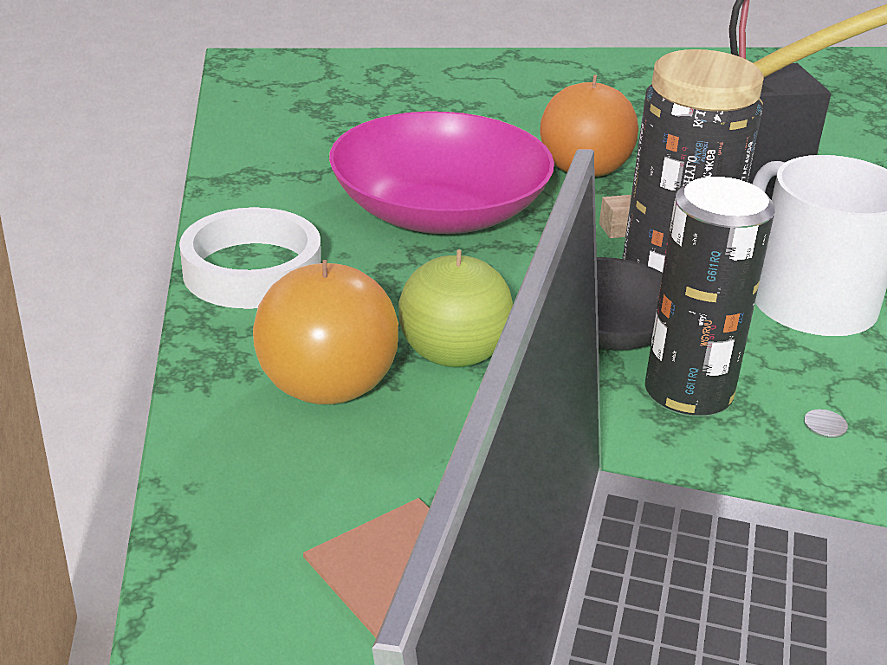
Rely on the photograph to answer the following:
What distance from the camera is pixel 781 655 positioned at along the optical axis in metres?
0.54

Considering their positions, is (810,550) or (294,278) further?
(294,278)

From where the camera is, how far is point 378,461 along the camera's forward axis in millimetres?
660

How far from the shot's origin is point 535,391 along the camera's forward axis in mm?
446

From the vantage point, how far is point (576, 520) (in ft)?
1.85

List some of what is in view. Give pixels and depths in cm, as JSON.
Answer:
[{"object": "can", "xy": [708, 294], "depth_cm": 65.1}, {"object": "bowl", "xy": [441, 170], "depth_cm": 94.1}]

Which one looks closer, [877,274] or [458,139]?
[877,274]

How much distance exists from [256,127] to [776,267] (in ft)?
1.50

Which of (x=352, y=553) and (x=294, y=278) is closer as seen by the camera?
(x=352, y=553)

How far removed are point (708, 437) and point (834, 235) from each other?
6.25 inches

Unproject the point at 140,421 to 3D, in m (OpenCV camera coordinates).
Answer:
(-0.484, 0.142, 1.920)

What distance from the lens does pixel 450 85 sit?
1101mm

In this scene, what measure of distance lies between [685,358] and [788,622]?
0.17 metres

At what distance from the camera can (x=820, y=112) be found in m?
0.86

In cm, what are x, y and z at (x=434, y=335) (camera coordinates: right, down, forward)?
(-0.5, 0.2, 70.0)

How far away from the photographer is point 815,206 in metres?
0.74

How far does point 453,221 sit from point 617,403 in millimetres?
189

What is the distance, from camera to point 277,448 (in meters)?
0.67
